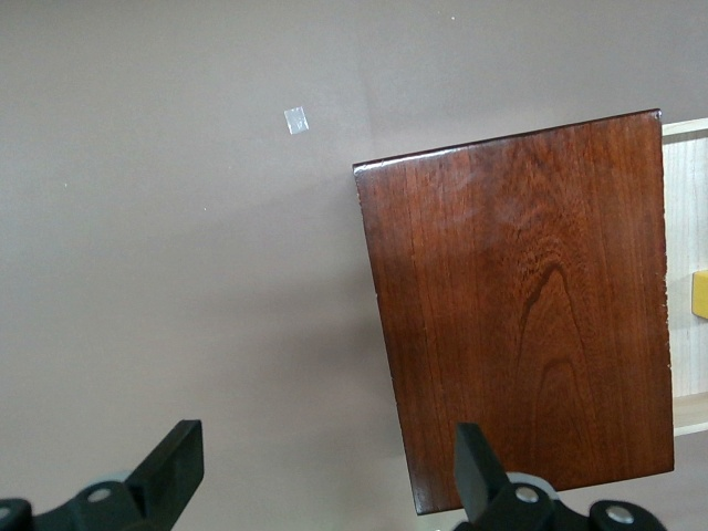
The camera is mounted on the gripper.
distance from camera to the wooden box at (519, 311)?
I'd say 14.9 inches.
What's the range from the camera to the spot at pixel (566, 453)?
Maybe 16.0 inches.
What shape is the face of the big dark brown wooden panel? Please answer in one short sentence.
It is a four-sided, roughly rectangular shape.
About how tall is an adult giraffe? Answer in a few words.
about 4.5 to 5.5 metres
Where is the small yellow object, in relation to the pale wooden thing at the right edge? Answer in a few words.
inside the pale wooden frame
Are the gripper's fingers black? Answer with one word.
Yes
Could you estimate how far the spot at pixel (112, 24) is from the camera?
Roughly 20.2 inches from the viewpoint.
